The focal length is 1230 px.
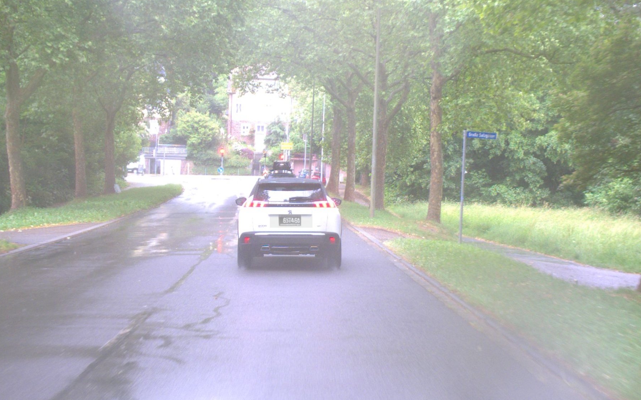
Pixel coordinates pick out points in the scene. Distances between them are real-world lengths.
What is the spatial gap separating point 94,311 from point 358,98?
178 feet

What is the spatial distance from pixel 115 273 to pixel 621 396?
36.1ft

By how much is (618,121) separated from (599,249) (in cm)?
1580

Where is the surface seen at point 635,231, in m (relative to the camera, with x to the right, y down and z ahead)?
(11.71, 1.16, 45.51)

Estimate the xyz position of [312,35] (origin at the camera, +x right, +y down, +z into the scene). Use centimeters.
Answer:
(-33, -736, 5524)

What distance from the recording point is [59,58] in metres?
44.0

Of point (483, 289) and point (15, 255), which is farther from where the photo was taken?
point (15, 255)

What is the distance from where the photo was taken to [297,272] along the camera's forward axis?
63.8 feet

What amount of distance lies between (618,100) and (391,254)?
623 centimetres

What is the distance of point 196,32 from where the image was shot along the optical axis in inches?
1702

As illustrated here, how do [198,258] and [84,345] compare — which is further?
[198,258]

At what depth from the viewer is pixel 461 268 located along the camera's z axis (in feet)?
62.2

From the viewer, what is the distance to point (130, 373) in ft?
31.1

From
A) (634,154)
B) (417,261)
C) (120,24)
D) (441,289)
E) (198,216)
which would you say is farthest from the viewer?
(120,24)

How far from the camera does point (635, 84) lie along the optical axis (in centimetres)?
2644

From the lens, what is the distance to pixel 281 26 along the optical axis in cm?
5039

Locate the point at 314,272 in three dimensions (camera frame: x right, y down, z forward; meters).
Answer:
(-0.11, 1.16, 19.63)

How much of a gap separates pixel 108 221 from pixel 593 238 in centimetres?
1836

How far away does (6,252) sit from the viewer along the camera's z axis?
23.1 m

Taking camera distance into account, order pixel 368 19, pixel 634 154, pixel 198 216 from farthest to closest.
pixel 368 19
pixel 634 154
pixel 198 216

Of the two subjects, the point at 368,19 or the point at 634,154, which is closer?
the point at 634,154

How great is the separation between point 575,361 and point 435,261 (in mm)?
11170

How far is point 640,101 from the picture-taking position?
2721 cm
